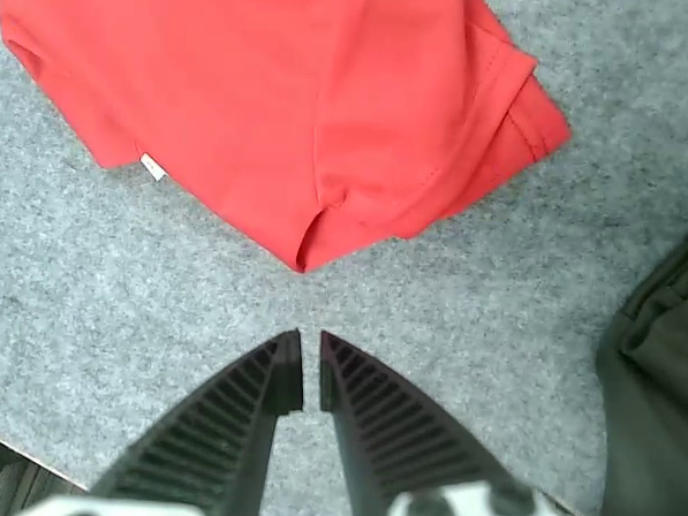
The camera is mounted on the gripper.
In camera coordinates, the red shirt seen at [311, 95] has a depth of 8.0 inches.
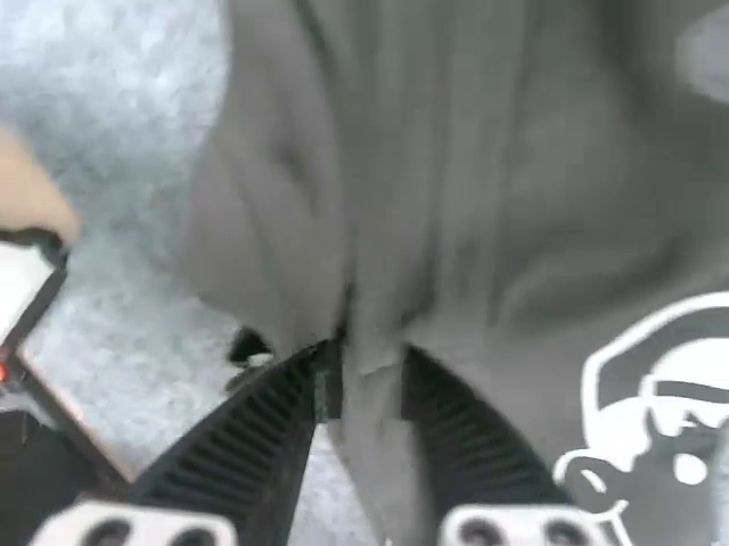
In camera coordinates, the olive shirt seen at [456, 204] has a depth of 5.7 inches.
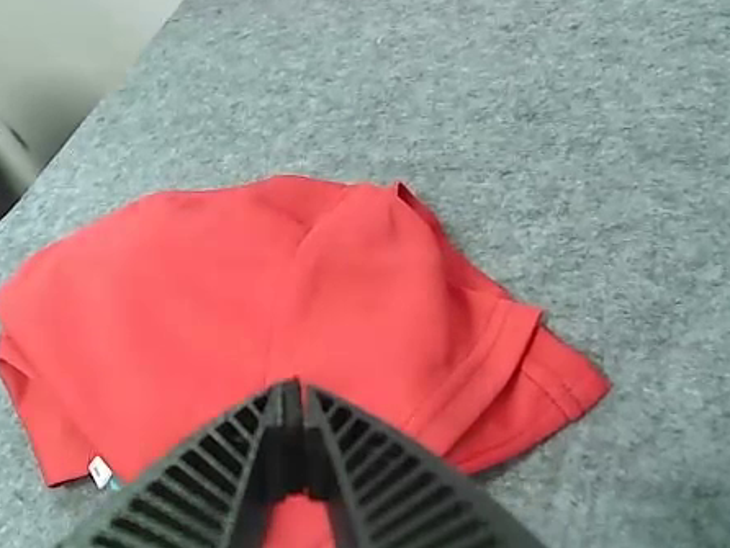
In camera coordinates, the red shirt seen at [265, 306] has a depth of 10.6 inches.
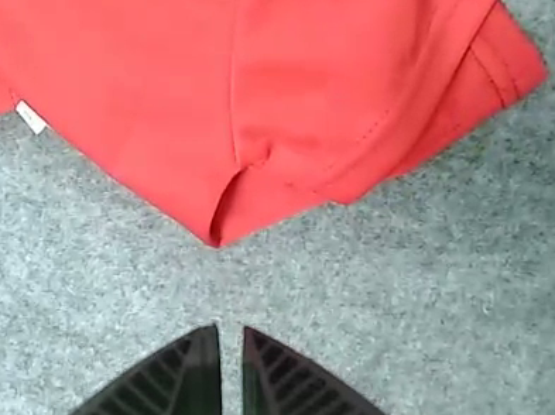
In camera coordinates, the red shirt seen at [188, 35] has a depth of 8.1 inches.
